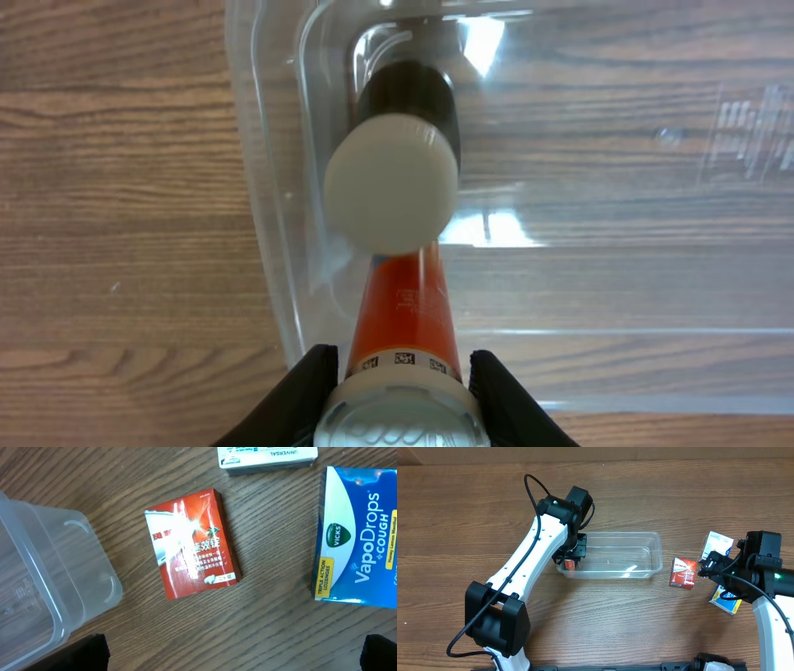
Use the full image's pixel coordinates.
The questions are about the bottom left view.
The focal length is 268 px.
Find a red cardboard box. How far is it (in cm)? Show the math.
Location: (192, 545)
Edges: (180, 498), (204, 589)
Span in pixels = sqrt((204 - 180)**2 + (589 - 498)**2) = 94 px
True span ~ 8.5 cm
Depth = focal length * true span / span in pixels = 268 * 8.5 / 94 = 24.2 cm
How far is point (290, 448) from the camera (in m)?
0.213
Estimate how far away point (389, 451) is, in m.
0.231
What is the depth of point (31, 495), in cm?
30.0
